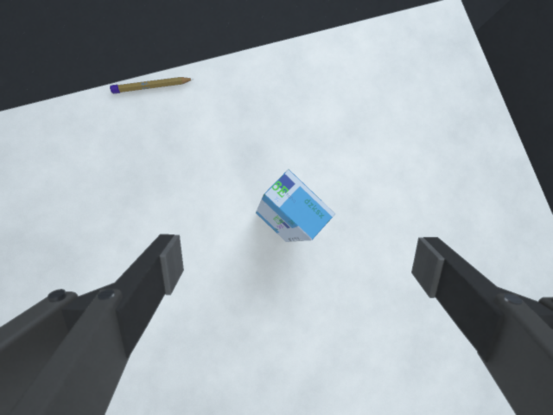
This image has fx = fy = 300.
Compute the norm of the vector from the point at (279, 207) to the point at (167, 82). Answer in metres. 0.235 m
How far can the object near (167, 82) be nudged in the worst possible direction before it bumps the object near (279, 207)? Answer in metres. 0.169 m
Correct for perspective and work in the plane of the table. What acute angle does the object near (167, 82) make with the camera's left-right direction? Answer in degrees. 12 degrees
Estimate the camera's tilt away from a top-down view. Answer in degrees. 10 degrees
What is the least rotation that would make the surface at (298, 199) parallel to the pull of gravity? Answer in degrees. 90 degrees
